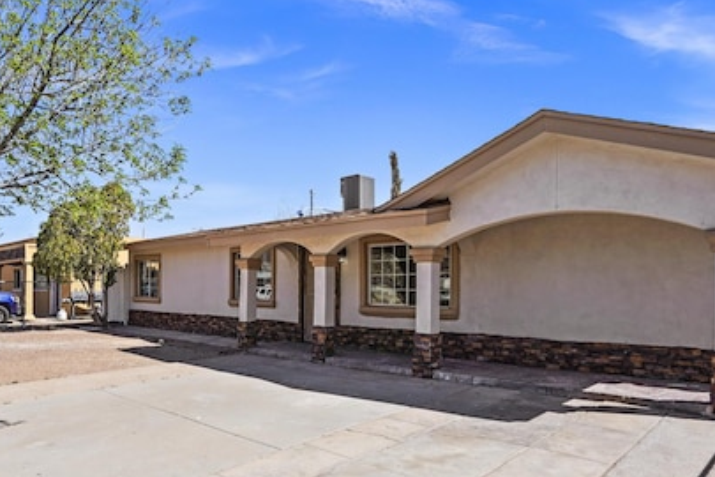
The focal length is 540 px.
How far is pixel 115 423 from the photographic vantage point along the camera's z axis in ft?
21.1

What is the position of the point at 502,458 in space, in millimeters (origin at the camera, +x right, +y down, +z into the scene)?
(1415, 2174, 5255)

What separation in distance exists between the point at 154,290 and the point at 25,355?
7.03m

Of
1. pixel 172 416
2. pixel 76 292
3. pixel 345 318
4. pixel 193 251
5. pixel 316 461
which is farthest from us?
pixel 76 292

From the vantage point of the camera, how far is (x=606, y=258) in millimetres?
10025

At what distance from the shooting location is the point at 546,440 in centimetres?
589

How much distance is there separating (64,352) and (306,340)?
596cm

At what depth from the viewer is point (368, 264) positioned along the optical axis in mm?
12728

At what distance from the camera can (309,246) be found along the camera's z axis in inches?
455

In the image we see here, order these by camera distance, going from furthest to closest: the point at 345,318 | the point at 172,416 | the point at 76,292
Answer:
1. the point at 76,292
2. the point at 345,318
3. the point at 172,416

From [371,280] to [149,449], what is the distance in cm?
778

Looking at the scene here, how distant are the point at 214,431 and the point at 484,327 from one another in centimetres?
666

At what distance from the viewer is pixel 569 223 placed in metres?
10.4

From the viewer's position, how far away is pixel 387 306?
12296mm

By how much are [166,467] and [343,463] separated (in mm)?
1698

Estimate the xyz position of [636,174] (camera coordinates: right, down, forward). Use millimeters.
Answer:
(3736, -830, 7722)

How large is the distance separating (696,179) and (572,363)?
4.08 m

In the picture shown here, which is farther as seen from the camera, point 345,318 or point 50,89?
point 345,318

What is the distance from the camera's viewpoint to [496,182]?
8.99 meters

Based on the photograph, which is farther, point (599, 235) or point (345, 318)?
point (345, 318)

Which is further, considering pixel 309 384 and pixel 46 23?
pixel 309 384

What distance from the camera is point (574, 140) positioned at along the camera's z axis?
26.9 ft

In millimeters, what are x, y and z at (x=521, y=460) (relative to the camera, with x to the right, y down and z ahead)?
(1588, 2168, 5210)
